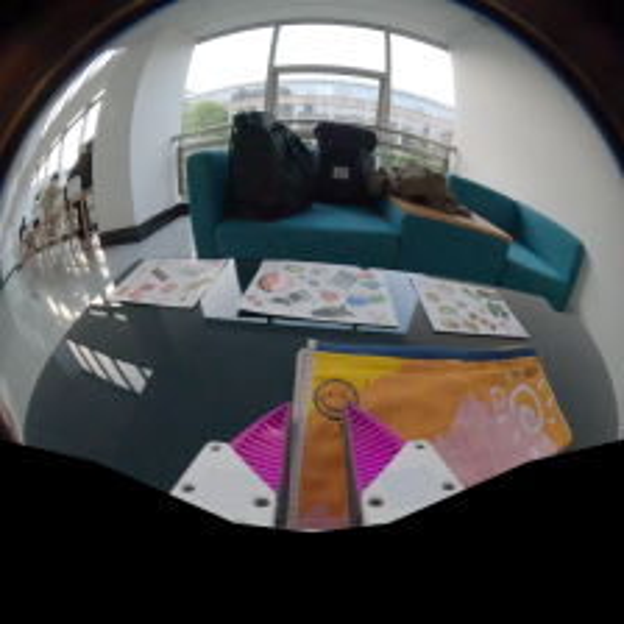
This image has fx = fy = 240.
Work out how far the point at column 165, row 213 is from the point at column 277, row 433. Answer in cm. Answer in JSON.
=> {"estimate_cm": 294.9}
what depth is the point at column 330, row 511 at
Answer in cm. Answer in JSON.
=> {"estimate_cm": 12.2}
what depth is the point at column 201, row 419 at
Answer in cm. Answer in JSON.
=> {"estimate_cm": 18.3}
